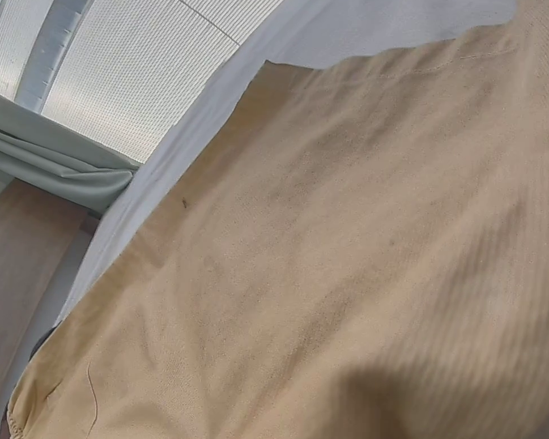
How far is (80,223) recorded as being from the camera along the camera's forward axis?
1134 millimetres

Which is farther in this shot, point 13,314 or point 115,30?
point 115,30

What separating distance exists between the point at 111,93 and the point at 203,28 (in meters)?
0.423

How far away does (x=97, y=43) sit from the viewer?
918 mm

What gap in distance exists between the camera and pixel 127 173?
3.695 ft

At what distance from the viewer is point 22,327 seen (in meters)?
0.681

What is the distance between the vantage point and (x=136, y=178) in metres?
0.993

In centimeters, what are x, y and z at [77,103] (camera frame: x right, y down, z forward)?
(-74.9, -50.8, 100.6)

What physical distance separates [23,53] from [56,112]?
29.2 centimetres

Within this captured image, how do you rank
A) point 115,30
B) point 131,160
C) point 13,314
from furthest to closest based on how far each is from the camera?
point 131,160
point 115,30
point 13,314

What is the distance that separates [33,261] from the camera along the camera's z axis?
85.9cm

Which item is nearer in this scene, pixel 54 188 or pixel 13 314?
pixel 13 314

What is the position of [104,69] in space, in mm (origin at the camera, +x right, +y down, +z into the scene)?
(-601, -604, 972)

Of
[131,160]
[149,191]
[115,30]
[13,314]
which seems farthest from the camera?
[131,160]

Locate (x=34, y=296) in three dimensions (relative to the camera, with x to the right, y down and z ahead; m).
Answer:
(-0.830, 0.231, 0.780)

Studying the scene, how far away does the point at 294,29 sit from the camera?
15.56 inches

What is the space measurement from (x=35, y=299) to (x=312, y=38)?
3.539 ft

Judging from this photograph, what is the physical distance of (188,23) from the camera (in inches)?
38.06

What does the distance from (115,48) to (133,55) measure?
71 mm

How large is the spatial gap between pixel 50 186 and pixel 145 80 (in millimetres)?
573

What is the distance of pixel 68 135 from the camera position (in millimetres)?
1004

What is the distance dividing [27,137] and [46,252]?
1.590 feet
